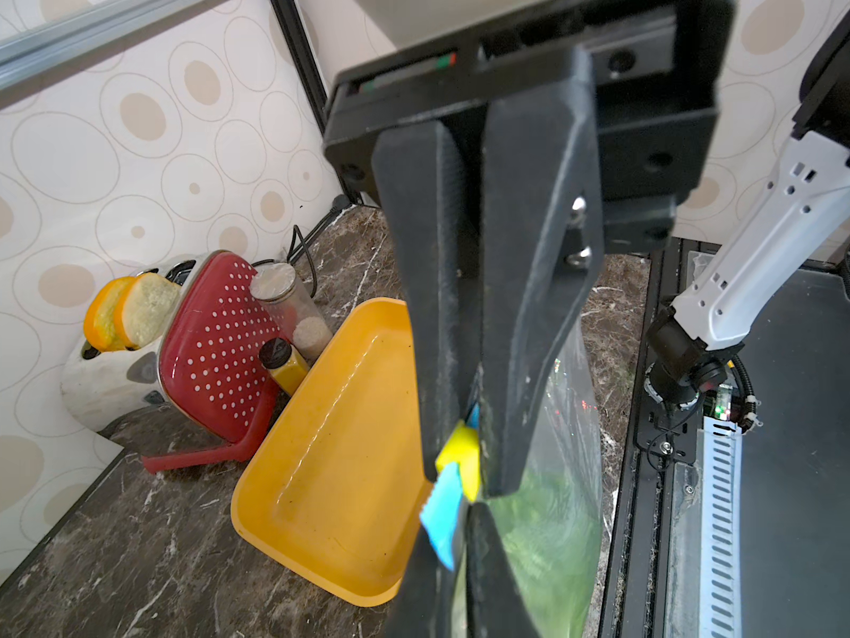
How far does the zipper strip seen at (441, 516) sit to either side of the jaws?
Left 0.3 centimetres

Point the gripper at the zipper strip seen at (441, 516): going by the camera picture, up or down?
Up

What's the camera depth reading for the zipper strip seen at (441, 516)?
~7.2 centimetres

